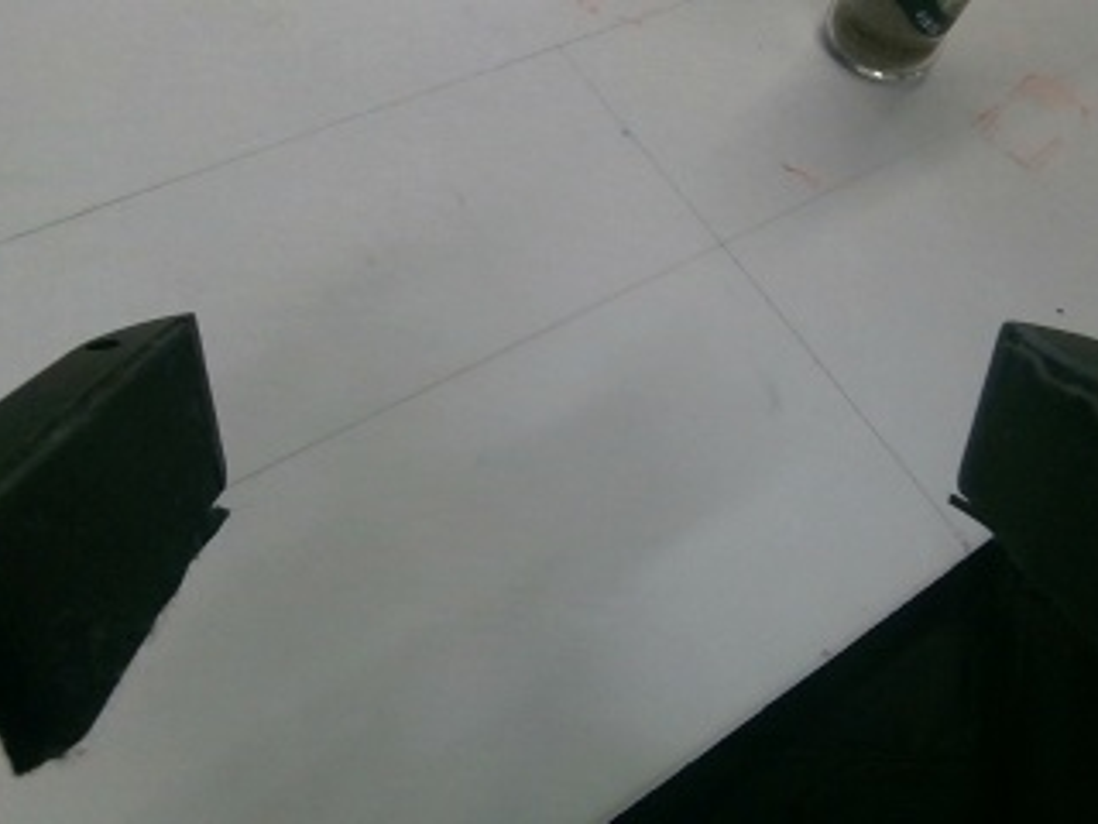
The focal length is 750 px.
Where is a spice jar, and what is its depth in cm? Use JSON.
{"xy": [890, 49], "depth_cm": 24.6}
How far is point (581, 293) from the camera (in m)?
0.203
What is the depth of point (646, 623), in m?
0.166
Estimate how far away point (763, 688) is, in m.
0.163
